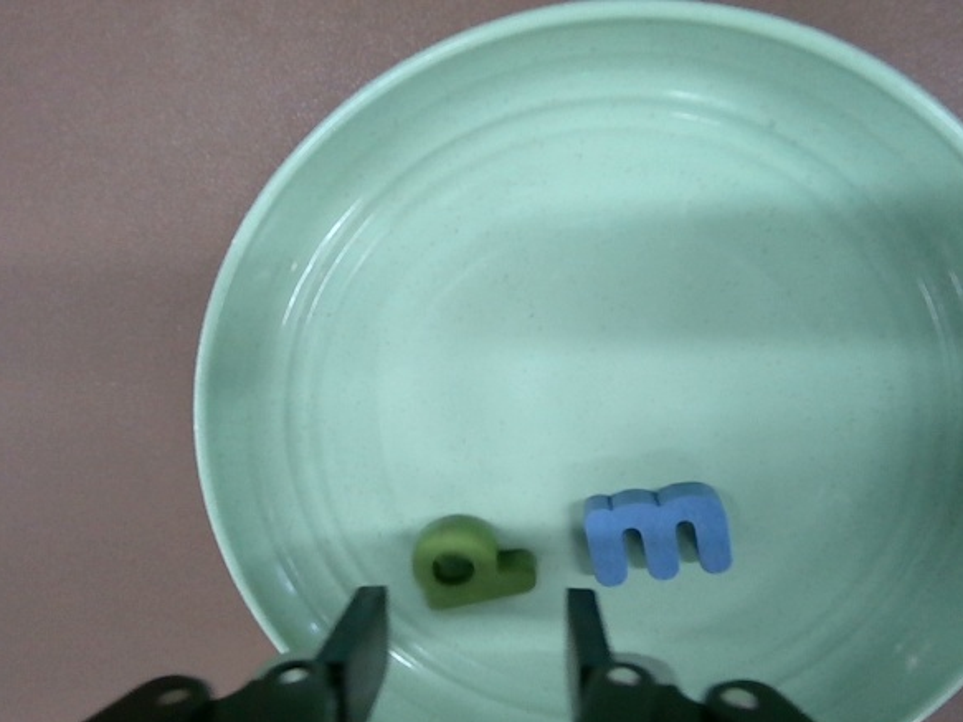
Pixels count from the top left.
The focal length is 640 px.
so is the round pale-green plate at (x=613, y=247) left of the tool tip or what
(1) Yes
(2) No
(2) No
